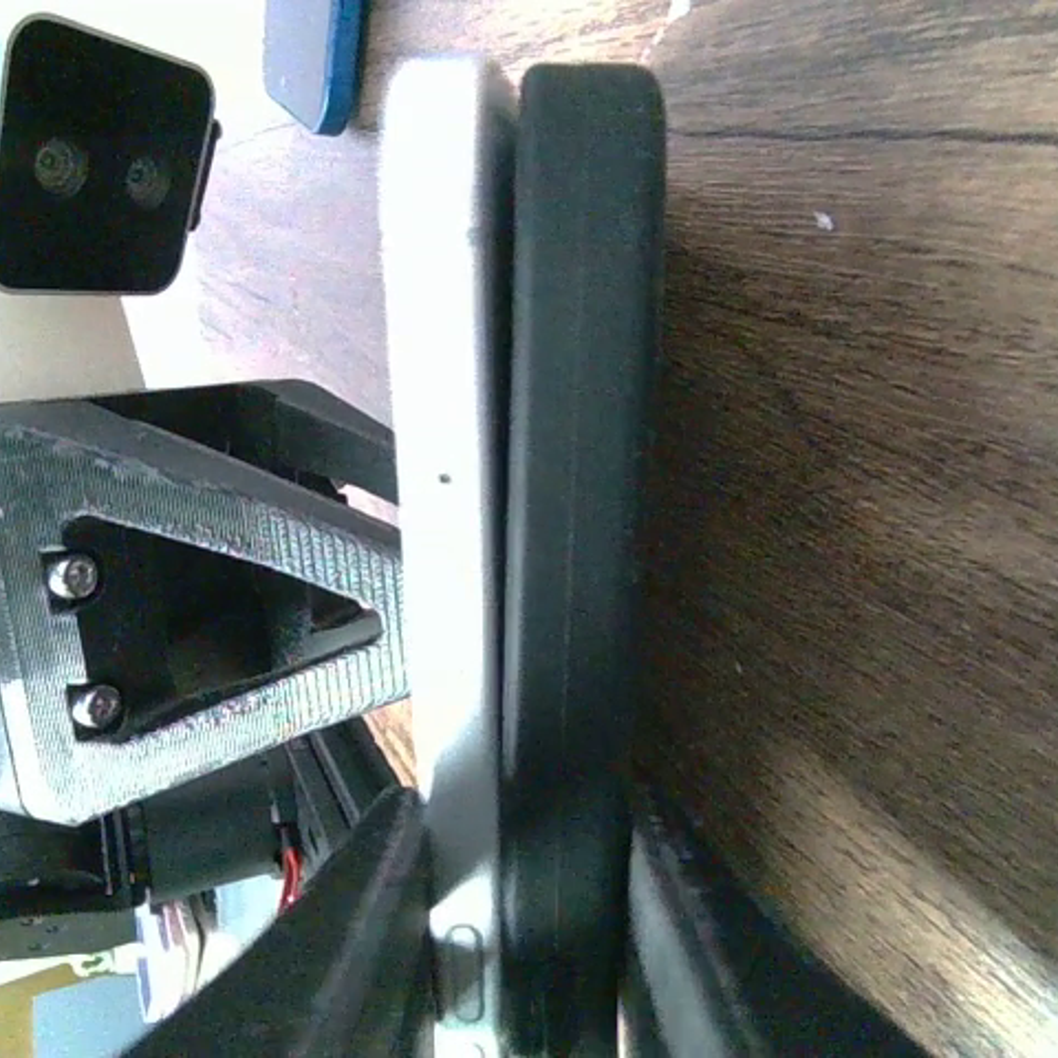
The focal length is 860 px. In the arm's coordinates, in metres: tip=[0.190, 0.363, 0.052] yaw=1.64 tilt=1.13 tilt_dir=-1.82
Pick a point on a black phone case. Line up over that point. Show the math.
Black phone case: at (580, 552)
Spot straight below the gripper: (793, 773)
Offset right in the picture ≈ 0.017 m (as if seen from straight overhead; perspective puts the point's pixel left of the landing spot)
Offset up in the picture ≈ 0.035 m
Picture right, in the arm's axes = (cos(yaw), sin(yaw)) = (cos(1.64), sin(1.64)) = (-0.069, 0.998)
Picture up, in the arm's axes = (-sin(yaw), cos(yaw)) = (-0.998, -0.069)
Move = offset right · picture right + offset up · picture up = 0.017 · (-0.069, 0.998) + 0.035 · (-0.998, -0.069) = (-0.036, 0.015) m
New position = tip + move = (0.190, 0.363) + (-0.036, 0.015) = (0.154, 0.378) m
Distance to move = √((-0.036)² + 0.015²) = 0.039 m
Lined up already (within 0.02 m)? 0.039 ≥ 0.02, so no
